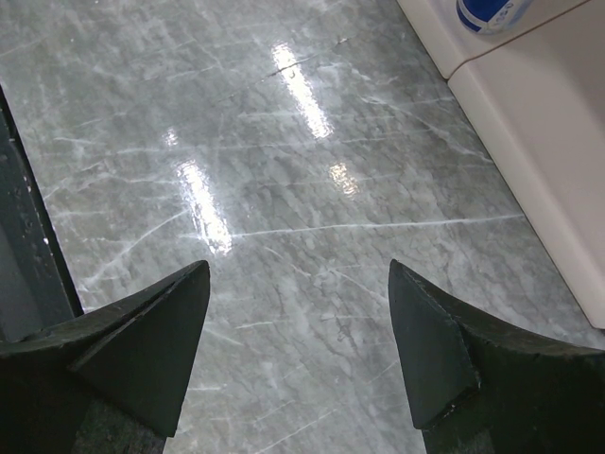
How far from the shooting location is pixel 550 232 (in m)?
0.281

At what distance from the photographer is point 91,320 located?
0.088 metres

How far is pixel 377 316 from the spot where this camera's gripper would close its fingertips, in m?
0.175

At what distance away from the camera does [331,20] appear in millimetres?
336

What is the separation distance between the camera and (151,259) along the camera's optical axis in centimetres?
32.3

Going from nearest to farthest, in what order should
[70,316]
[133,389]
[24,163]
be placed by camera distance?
[133,389], [70,316], [24,163]

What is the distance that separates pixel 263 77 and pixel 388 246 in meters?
0.188

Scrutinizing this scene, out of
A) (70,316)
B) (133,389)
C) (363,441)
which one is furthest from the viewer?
(70,316)

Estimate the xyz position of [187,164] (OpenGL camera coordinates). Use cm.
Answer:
(-10.9, 5.4, -33.1)

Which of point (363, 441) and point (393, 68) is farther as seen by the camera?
point (393, 68)

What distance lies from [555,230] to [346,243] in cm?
15.9

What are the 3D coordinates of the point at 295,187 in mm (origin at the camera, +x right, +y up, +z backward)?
(-12, 32, -320)

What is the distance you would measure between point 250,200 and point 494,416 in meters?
0.276

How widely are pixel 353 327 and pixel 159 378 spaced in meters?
0.220

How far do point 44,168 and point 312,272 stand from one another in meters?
0.267

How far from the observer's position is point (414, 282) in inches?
4.52

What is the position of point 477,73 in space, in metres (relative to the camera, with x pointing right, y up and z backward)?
(0.134, 0.121, -0.293)

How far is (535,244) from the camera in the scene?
0.300m

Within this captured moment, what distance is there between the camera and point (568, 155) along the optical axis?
281mm

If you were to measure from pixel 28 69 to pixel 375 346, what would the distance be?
41.3 cm

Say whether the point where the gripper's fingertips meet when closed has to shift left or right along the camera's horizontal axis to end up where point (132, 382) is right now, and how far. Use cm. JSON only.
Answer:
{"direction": "left", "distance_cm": 3.6}

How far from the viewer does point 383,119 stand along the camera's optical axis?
0.321m

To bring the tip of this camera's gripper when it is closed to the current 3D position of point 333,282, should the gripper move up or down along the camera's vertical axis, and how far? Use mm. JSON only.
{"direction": "down", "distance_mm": 29}

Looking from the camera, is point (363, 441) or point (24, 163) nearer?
point (363, 441)

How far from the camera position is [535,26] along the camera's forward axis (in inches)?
11.68

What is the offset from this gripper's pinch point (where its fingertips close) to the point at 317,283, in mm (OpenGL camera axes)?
(12, -30, -161)
